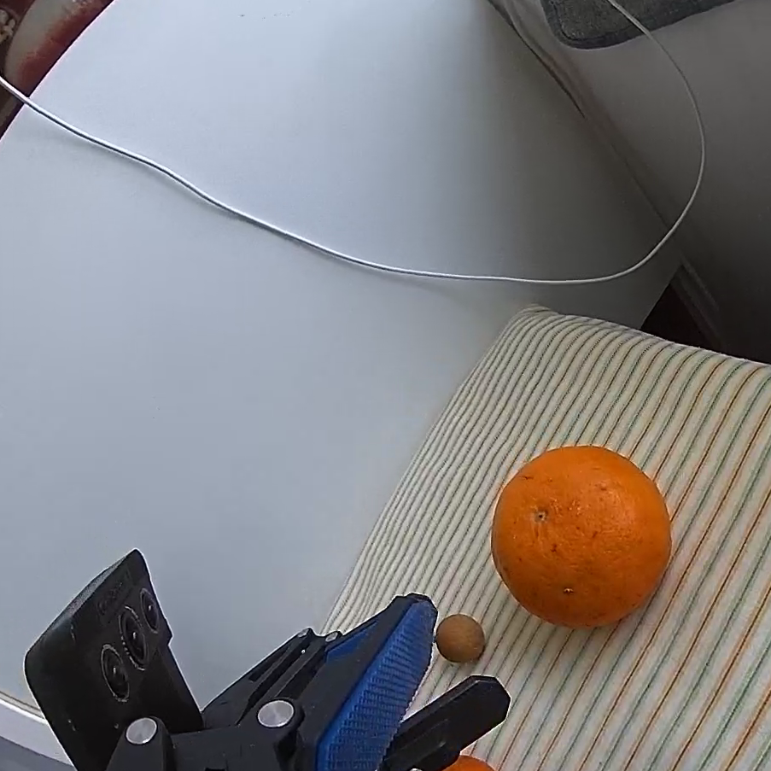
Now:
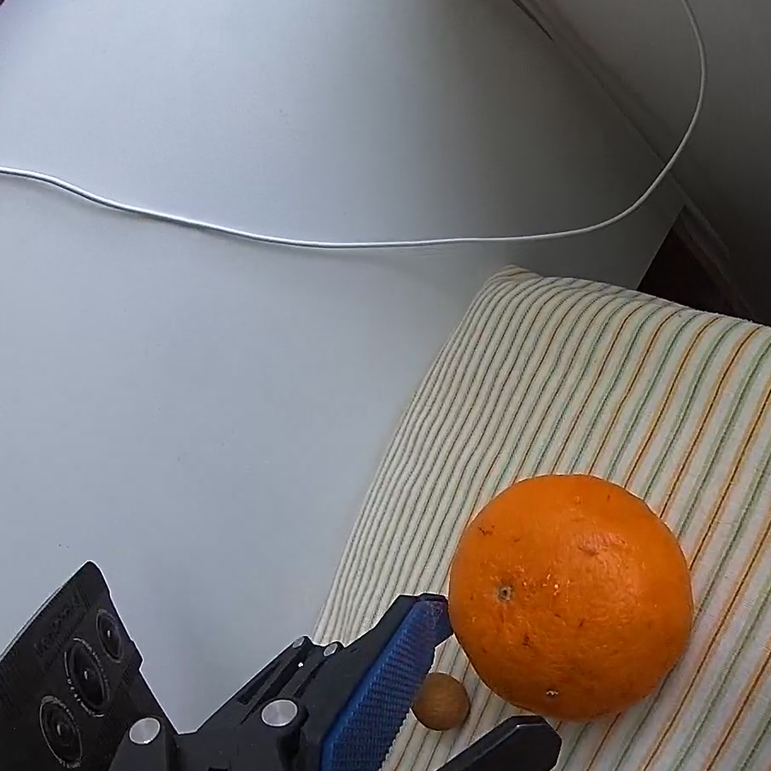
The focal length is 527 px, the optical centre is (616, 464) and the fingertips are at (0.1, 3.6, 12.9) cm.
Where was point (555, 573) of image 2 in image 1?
[578, 500]
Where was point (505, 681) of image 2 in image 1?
[532, 585]
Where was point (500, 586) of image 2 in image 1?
[537, 511]
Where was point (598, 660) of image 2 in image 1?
[604, 563]
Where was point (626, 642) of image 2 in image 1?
[624, 551]
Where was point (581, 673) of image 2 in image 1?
[591, 573]
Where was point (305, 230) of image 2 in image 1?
[373, 252]
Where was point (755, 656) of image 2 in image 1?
[715, 582]
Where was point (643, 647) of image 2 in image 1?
[635, 558]
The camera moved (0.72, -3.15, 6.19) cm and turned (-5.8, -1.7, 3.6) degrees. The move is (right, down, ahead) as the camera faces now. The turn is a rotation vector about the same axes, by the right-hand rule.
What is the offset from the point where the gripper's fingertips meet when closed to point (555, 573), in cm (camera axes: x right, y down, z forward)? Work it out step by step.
In image 1: (578, 500)
Lens distortion: small
Without the rotation = (578, 500) rotated by (5.8, 1.7, -3.6) degrees = (594, 448)
Shift in y = 448 - 573 = -125 px
Pixels from centre = 448 - 464 = -16 px
Depth = (focal length * move down - pixels from centre * move ahead) / shift = (527 * (-3.15) - (-16) * 6.19) / (-125) = (-1660.05 - (-99.04)) / (-125) = -1561.01 / (-125) = 12.5 cm
Right of the camera = (x - centre x) * depth / focal length = (555 - 616) * 12.5 / 527 = -1.4 cm
Down from the camera = (y - centre y) * depth / focal length = (573 - 464) * 12.5 / 527 = 2.6 cm
Offset = (right, down, depth) - fingertips = (-1.4, 2.6, 12.5) - (0.1, 3.6, 12.9) = (-1.5, -1.0, -0.4) cm
Between the fingers? maybe
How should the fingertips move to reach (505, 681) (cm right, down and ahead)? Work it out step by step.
In image 1: (532, 585)
Lens distortion: too large to triangulate
Depth by eye ≈ 12.6 cm
Right of the camera ≈ -2.9 cm
Down from the camera ≈ 5.6 cm
Offset = (right, down, depth) - fingertips = (-2.9, 5.6, 12.6) - (0.1, 3.6, 12.9) = (-3.0, 2.0, -0.3) cm
Between the fingers? no
